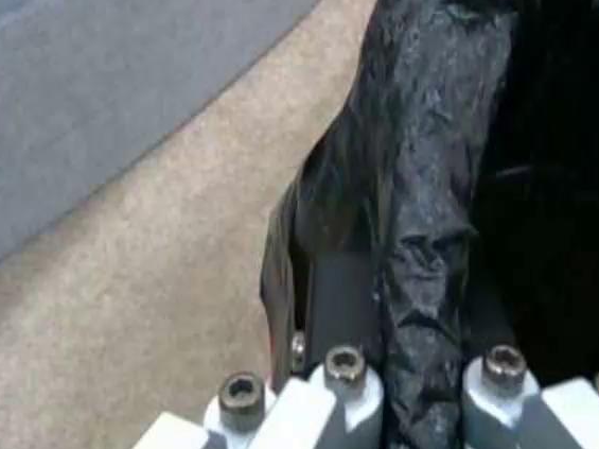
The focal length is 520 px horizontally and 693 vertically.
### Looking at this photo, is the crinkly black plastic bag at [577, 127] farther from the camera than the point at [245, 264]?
Nope

